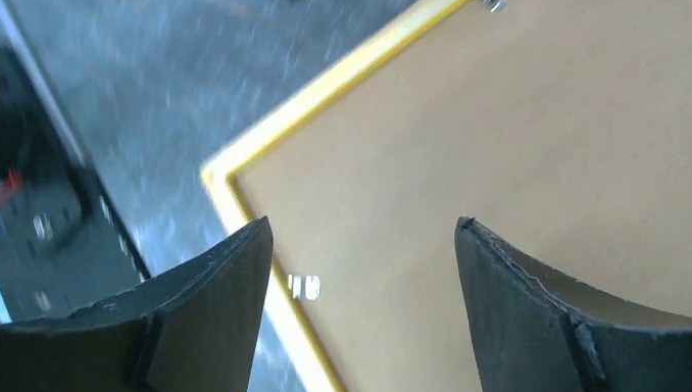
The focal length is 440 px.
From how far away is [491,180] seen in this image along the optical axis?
23.9 centimetres

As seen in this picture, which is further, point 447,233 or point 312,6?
point 312,6

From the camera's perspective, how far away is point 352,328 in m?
0.255

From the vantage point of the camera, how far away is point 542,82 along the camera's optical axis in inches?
9.16

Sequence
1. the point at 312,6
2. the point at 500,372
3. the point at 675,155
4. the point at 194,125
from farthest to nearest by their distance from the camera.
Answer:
1. the point at 194,125
2. the point at 312,6
3. the point at 675,155
4. the point at 500,372

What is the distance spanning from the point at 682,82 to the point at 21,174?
1.487 ft

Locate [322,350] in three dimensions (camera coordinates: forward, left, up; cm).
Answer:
(25.8, 1.3, -8.9)

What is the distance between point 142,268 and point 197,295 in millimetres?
264

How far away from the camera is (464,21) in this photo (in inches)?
9.77

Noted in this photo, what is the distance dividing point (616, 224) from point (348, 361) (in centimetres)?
16.1

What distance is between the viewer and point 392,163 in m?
0.254

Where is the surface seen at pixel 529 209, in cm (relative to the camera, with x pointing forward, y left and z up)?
(23.2, -9.8, -0.7)

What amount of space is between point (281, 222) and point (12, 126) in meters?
0.239

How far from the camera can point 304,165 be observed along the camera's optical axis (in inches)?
10.70

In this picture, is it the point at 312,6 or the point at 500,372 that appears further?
the point at 312,6

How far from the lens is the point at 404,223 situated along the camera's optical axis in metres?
0.252

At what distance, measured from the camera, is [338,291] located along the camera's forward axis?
259mm

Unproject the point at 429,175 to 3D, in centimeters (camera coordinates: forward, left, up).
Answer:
(24.8, -4.7, 1.2)

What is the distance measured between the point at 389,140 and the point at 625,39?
0.136 meters

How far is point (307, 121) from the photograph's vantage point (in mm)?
275

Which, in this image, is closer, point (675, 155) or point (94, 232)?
point (675, 155)

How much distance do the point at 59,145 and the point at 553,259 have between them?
14.43 inches

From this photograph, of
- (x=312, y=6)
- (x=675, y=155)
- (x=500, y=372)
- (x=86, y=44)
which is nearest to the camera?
(x=500, y=372)
